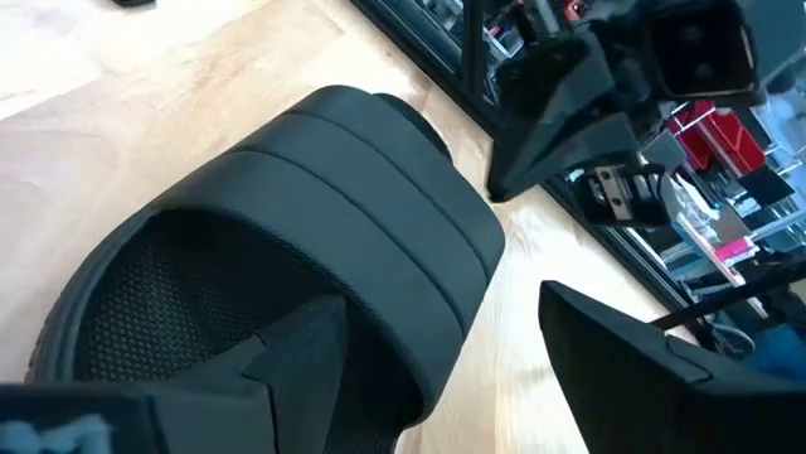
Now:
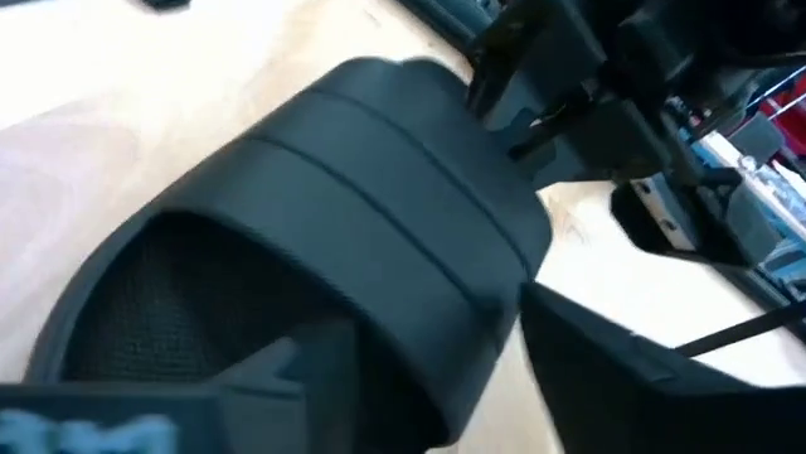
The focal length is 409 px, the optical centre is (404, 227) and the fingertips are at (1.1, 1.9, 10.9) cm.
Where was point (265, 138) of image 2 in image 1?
[260, 150]
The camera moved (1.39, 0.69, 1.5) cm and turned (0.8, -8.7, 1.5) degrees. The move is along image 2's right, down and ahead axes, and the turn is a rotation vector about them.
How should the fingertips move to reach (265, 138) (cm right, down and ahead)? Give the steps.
Same point in image 1: (260, 150)
Lens distortion: small
Without the rotation = (260, 150) rotated by (-0.8, 8.7, -1.5) degrees = (325, 162)
Parallax in x = 325 - 265 = 60 px
Pixels from centre = 325 - 404 = -79 px
Depth = (focal length * move right - pixels from centre * move ahead) / parallax = (409 * 1.39 - (-79) * 1.5) / 60 = (568.51 - (-118.5)) / 60 = 687.01 / 60 = 11.5 cm
Right of the camera = (x - centre x) * depth / focal length = (265 - 404) * 11.5 / 409 = -3.9 cm
Down from the camera = (y - centre y) * depth / focal length = (138 - 227) * 11.5 / 409 = -2.5 cm
Offset = (right, down, depth) - fingertips = (-3.9, -2.5, 11.5) - (1.1, 1.9, 10.9) = (-5.0, -4.4, 0.6) cm
Between the fingers? no
